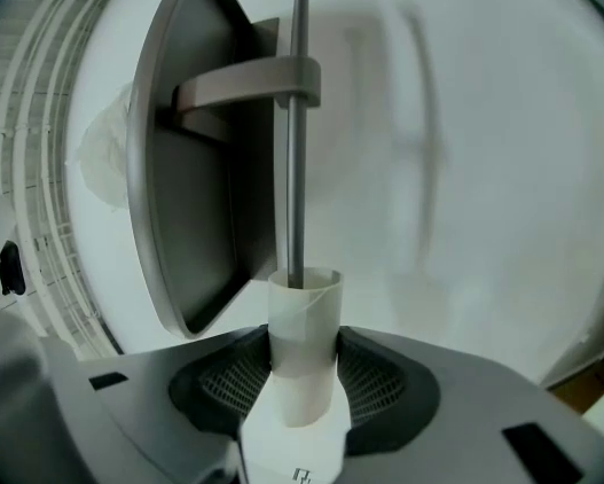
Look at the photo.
The pale empty cardboard tube at pixel [306, 342] closer than the point at [424, 130]? Return a boolean.

True

how far away is the point at [425, 169] from the pale empty cardboard tube at pixel [306, 342]
Measure in inches. A rough figure will do.

The pale empty cardboard tube at pixel [306, 342] and the point at [425, 169] are 7 in apart.

Estimate how far from the lens the point at [319, 255] is. Measure in inches. A rough figure will do.

The camera depth at the point at [319, 255] is 7 in.

Identify the one closer to the camera: the point at [374, 307] or the point at [361, 137].

Of the point at [374, 307] and the point at [361, 137], the shallower in depth is the point at [361, 137].

